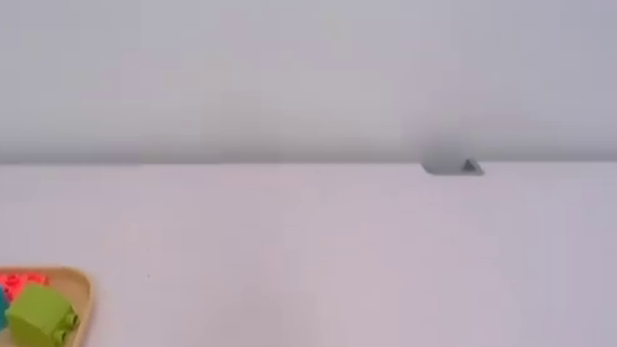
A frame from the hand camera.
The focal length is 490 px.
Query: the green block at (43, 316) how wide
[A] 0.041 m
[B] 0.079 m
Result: A
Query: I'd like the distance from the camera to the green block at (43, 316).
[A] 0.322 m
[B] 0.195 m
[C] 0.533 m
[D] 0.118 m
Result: A
